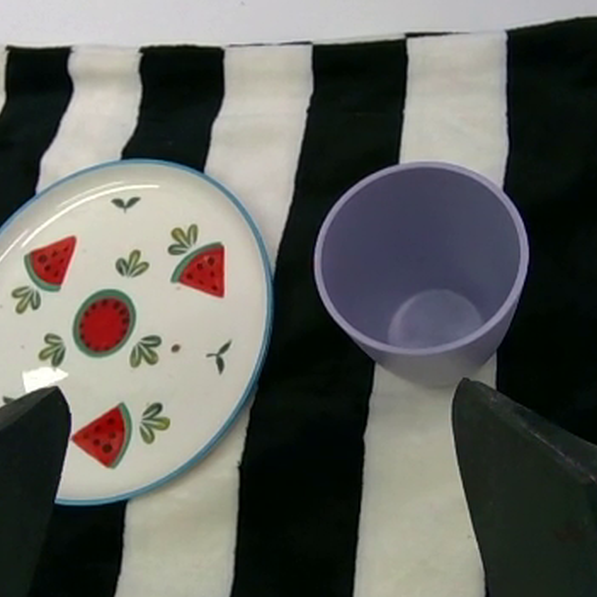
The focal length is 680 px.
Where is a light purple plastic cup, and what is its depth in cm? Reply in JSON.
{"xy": [422, 267], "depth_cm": 32.6}
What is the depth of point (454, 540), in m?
0.304
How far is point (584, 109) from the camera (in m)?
0.345
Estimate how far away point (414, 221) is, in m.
0.293
